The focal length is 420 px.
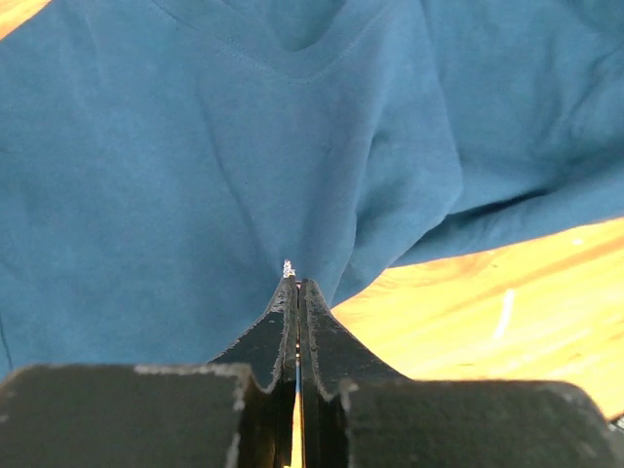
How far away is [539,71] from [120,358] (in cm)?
28.8

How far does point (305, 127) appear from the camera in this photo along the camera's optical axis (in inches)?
8.69

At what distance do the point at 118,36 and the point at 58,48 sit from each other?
2.9 centimetres

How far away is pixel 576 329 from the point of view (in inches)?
11.64

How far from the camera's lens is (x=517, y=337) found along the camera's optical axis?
0.286 meters

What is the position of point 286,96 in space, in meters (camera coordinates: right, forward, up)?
(-0.014, 0.220, 0.072)

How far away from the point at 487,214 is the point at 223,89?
6.38 inches

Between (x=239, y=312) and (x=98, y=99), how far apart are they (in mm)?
130

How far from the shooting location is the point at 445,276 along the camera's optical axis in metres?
0.270

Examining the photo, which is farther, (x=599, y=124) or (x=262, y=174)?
(x=599, y=124)

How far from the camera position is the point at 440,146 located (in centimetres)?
22.7

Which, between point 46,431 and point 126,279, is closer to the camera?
point 46,431

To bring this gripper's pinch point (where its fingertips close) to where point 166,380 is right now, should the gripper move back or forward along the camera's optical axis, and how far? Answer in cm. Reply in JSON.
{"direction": "back", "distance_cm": 11.6}

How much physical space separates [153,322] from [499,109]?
231mm

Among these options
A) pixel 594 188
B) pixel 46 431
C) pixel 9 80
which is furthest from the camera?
pixel 594 188

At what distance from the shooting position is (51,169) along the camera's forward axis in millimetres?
207

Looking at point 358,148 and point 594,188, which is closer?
point 358,148

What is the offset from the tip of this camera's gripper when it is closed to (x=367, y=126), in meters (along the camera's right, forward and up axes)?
(0.032, 0.063, 0.073)

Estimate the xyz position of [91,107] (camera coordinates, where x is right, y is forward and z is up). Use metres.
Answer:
(-0.110, 0.206, 0.063)

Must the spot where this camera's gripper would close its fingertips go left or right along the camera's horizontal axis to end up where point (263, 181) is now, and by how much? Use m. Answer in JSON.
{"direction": "left", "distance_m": 0.021}

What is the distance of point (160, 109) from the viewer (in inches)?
8.44

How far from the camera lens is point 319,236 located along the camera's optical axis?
213 mm

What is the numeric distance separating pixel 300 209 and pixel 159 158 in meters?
0.078

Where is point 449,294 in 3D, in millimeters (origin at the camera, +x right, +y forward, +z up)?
(88, 272, -39)

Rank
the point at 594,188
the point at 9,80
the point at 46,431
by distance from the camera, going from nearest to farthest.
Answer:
the point at 46,431, the point at 9,80, the point at 594,188

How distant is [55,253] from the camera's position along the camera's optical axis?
21.1 cm

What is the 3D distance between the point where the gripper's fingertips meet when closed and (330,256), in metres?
0.058
